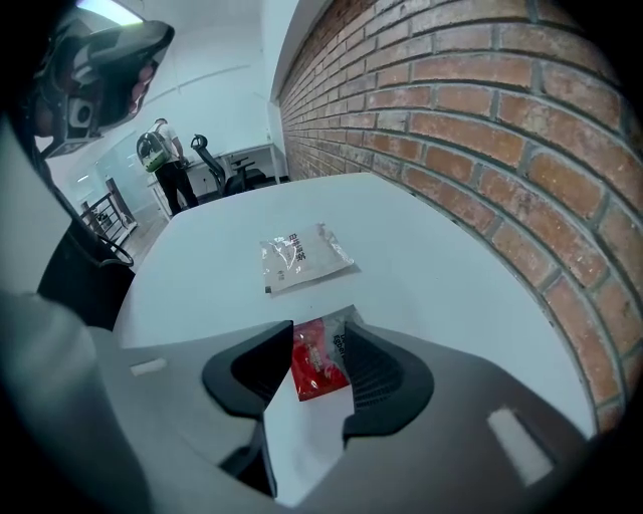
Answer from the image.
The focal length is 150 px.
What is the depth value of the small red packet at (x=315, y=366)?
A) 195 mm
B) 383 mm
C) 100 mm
C) 100 mm
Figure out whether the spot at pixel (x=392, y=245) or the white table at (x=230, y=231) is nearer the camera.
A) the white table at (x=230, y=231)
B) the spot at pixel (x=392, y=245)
B) the spot at pixel (x=392, y=245)
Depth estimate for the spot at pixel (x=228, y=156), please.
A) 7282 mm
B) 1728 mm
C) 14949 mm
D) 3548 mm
B) 1728 mm
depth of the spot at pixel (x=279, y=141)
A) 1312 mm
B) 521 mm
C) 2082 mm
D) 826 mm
C) 2082 mm
